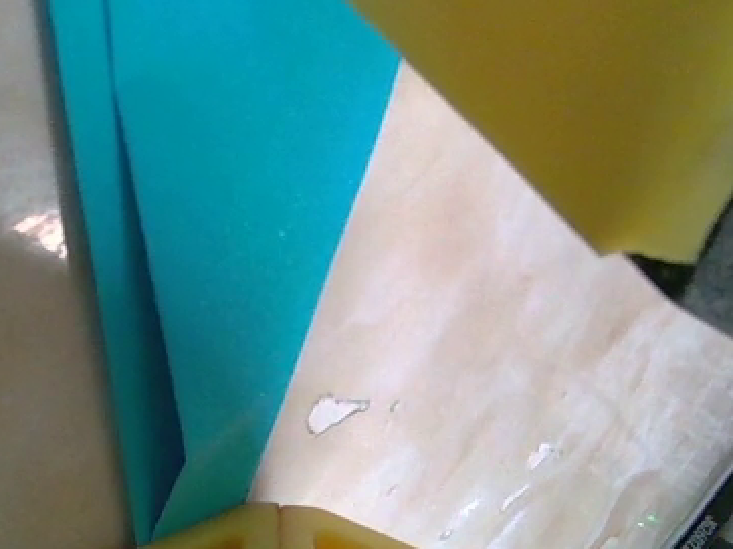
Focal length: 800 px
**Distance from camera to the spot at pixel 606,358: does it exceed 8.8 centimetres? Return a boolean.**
true

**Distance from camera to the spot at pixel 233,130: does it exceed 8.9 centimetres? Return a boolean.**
false

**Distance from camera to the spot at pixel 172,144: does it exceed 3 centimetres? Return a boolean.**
true

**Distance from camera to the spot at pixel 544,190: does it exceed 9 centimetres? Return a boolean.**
false

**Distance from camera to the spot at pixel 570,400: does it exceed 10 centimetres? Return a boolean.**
true

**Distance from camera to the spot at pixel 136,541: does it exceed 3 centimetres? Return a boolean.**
true

